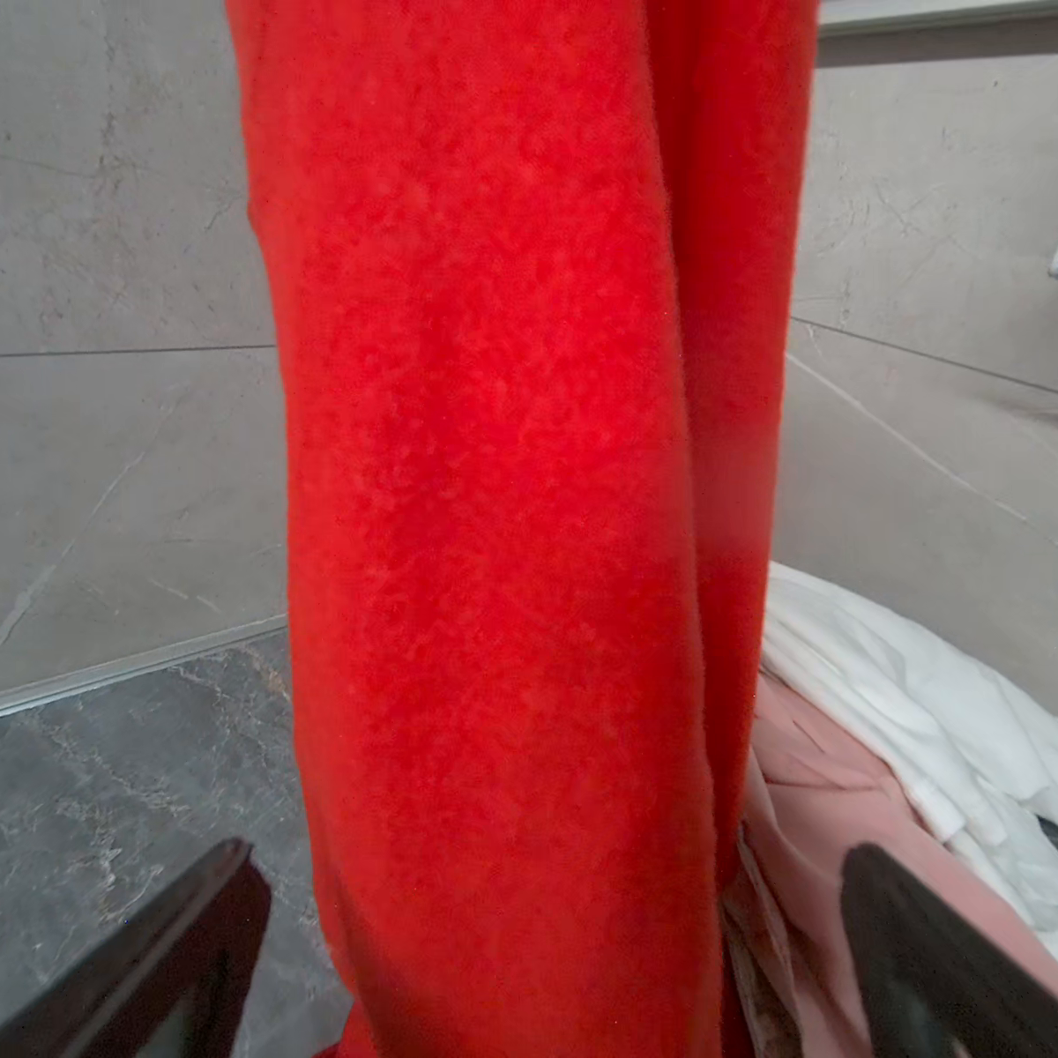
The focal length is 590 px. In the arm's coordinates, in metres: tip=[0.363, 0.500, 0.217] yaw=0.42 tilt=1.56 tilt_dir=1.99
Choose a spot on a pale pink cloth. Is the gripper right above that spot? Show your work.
Pale pink cloth: pixel (826, 799)
Going straight down, the gripper lands at: (545, 867)
Gap right in the image ≈ 0.128 m
Gap up in the image ≈ 0.102 m
Image right, in the arm's axes = (cos(yaw), sin(yaw)) = (cos(0.42), sin(0.42)) = (0.913, 0.408)
Image up, in the arm's axes = (-sin(yaw), cos(yaw)) = (-0.408, 0.913)
Move = gap right * image right + gap up * image up = 0.128 * (0.913, 0.408) + 0.102 * (-0.408, 0.913) = (0.075, 0.145) m
New position = tip + move = (0.363, 0.500) + (0.075, 0.145) = (0.438, 0.645) m
Distance to move = sqrt(0.075^2 + 0.145^2) = 0.163 m
Lined up (within 0.02 m)? 0.163 >= 0.02, so no
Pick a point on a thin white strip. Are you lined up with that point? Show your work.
Thin white strip: pixel (97, 681)
Going straight down, the gripper lands at: (545, 867)
Gap right in the image ≈ -0.268 m
Gap up in the image ≈ 0.248 m
Image right, in the arm's axes = (cos(yaw), sin(yaw)) = (cos(0.42), sin(0.42)) = (0.913, 0.408)
Image up, in the arm's axes = (-sin(yaw), cos(yaw)) = (-0.408, 0.913)
Move = gap right * image right + gap up * image up = -0.268 * (0.913, 0.408) + 0.248 * (-0.408, 0.913) = (-0.346, 0.117) m
New position = tip + move = (0.363, 0.500) + (-0.346, 0.117) = (0.017, 0.617) m
Distance to move = sqrt((-0.346)^2 + 0.117^2) = 0.365 m
Lined up (within 0.02 m)? 0.365 >= 0.02, so no
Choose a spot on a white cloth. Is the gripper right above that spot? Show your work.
White cloth: pixel (1002, 773)
Going straight down, the gripper lands at: (545, 867)
Gap right in the image ≈ 0.289 m
Gap up in the image ≈ 0.179 m
Image right, in the arm's axes = (cos(yaw), sin(yaw)) = (cos(0.42), sin(0.42)) = (0.913, 0.408)
Image up, in the arm's axes = (-sin(yaw), cos(yaw)) = (-0.408, 0.913)
Move = gap right * image right + gap up * image up = 0.289 * (0.913, 0.408) + 0.179 * (-0.408, 0.913) = (0.191, 0.281) m
New position = tip + move = (0.363, 0.500) + (0.191, 0.281) = (0.554, 0.781) m
Distance to move = sqrt(0.191^2 + 0.281^2) = 0.340 m
Lined up (within 0.02 m)? 0.340 >= 0.02, so no
